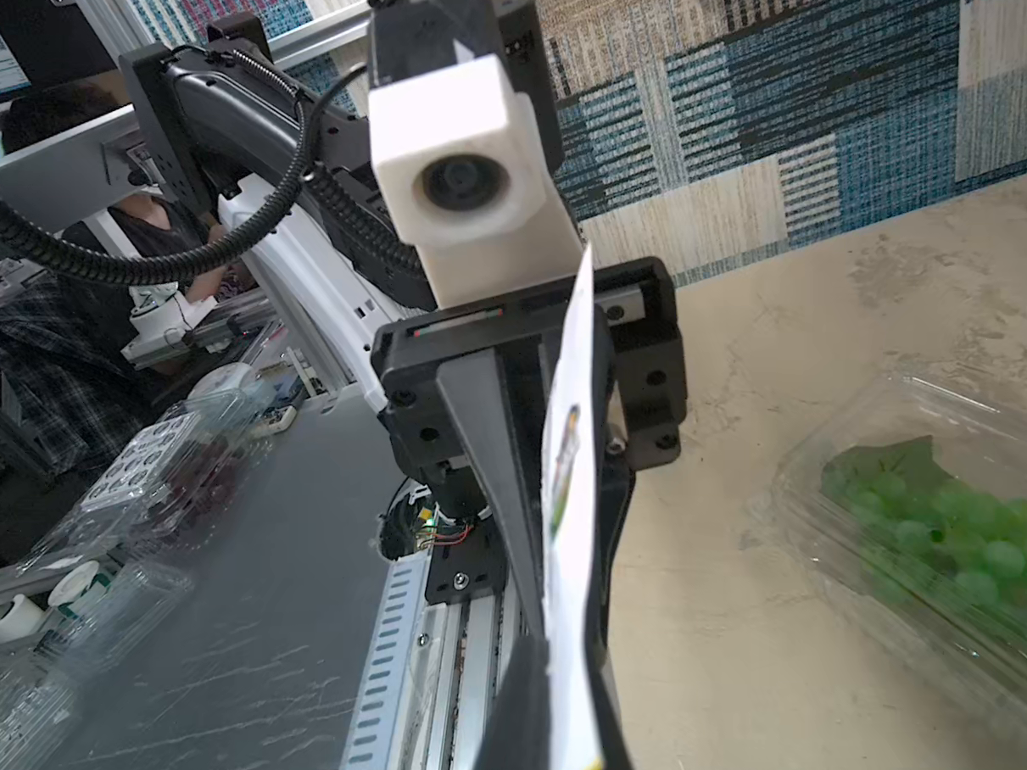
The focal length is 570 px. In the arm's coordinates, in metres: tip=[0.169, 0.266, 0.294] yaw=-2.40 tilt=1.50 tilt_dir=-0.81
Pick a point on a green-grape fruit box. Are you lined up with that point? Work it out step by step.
Green-grape fruit box: pixel (1023, 576)
Where the gripper would land if it went straight down: below the picture
Gap right in the picture ≈ 0.187 m
Gap up in the picture ≈ 0.148 m
Picture right, in the arm's axes = (cos(yaw), sin(yaw)) = (cos(-2.40), sin(-2.40)) = (-0.737, -0.675)
Picture up, in the arm's axes = (-sin(yaw), cos(yaw)) = (0.675, -0.737)
Move = gap right * picture right + gap up * picture up = 0.187 * (-0.737, -0.675) + 0.148 * (0.675, -0.737) = (-0.038, -0.235) m
New position = tip + move = (0.169, 0.266) + (-0.038, -0.235) = (0.131, 0.031) m
Length of the move = sqrt((-0.038)^2 + (-0.235)^2) = 0.238 m
Lined up (within 0.02 m)? 0.238 >= 0.02, so no
